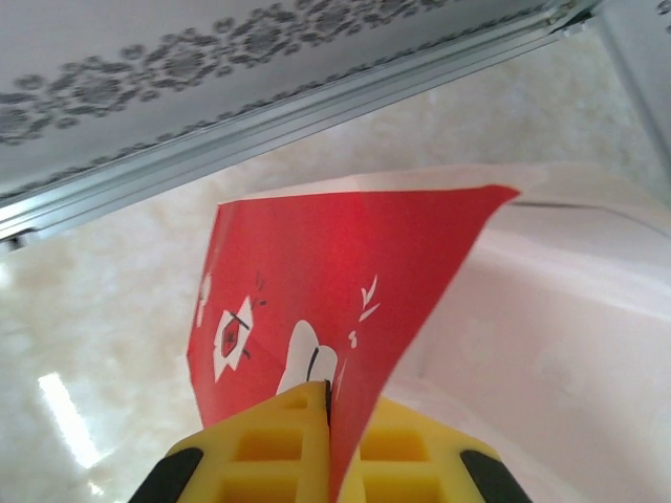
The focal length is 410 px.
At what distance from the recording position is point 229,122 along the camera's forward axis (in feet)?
1.245

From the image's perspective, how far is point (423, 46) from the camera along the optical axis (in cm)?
45.5

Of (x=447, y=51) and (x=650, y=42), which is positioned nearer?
(x=447, y=51)

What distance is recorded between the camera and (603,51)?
472 mm

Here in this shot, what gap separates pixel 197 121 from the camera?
1.237 ft

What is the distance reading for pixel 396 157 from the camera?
1.291ft

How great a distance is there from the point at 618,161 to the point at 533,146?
0.113 metres

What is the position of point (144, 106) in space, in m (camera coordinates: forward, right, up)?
(0.312, -0.141, 0.113)

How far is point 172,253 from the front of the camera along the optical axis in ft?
1.101

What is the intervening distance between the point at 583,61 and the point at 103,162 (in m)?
0.516

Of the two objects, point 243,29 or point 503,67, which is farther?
point 503,67

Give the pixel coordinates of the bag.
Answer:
[346,272]

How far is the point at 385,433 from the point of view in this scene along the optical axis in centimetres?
7.2

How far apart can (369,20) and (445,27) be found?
133 mm

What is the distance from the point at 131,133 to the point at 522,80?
1.298 feet

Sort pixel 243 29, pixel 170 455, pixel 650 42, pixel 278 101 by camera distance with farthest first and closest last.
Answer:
pixel 650 42 → pixel 278 101 → pixel 243 29 → pixel 170 455

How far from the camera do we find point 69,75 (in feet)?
0.798

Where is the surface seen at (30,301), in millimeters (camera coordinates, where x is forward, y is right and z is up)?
(307, -224, -35)
